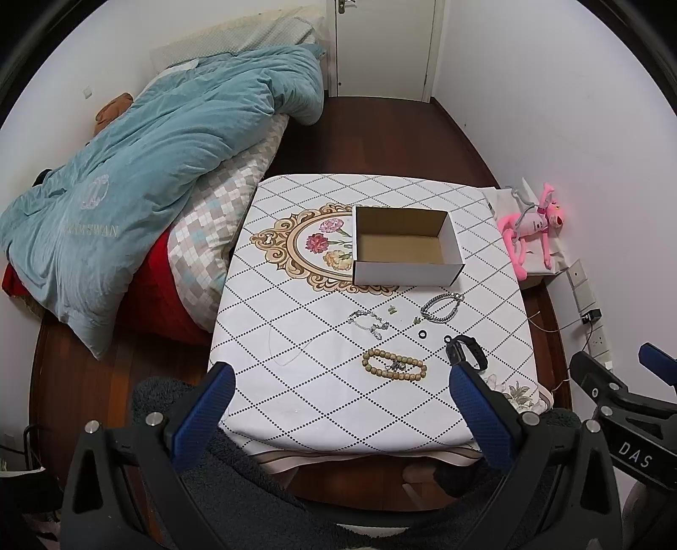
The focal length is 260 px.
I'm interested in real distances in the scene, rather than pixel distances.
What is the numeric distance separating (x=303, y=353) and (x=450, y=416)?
24.7 cm

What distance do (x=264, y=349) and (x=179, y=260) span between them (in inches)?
9.96

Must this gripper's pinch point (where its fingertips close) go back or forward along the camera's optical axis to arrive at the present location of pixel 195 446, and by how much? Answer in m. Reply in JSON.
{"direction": "back", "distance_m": 0.064}

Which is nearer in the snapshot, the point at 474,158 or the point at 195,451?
the point at 195,451

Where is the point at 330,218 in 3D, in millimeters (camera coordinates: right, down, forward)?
(-21, -140, 518)

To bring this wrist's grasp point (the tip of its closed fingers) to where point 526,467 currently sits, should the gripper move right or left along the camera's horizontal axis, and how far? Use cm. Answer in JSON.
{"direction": "right", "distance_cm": 5.0}

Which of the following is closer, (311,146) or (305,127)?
(311,146)

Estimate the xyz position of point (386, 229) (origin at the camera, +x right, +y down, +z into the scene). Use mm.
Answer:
(86, -112, 481)

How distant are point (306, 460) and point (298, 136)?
172.8 centimetres

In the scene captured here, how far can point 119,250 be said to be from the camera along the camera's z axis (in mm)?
360

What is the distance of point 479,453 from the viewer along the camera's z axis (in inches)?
13.34

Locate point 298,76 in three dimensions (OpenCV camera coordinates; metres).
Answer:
(-0.207, -1.032, 0.945)

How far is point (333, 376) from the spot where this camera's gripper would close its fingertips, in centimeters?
25.5

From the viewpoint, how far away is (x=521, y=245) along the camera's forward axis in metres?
0.804

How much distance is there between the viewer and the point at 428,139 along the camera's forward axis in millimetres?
1503

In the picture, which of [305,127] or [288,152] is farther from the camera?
[305,127]

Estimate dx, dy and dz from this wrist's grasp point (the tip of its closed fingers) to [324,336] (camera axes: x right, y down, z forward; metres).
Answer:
(-0.025, 0.040, 0.268)

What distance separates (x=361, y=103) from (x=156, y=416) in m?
2.400

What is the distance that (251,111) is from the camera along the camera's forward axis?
538 millimetres

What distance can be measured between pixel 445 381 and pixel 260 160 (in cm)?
69.3

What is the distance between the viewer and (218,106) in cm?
49.5

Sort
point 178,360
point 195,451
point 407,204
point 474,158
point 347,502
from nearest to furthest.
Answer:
point 195,451 → point 407,204 → point 347,502 → point 178,360 → point 474,158

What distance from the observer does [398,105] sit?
1818mm

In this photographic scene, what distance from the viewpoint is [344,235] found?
49.6 cm

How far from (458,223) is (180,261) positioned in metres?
0.584

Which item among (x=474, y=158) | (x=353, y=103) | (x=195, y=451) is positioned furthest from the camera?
(x=353, y=103)

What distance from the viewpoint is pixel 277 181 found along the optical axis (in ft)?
1.915
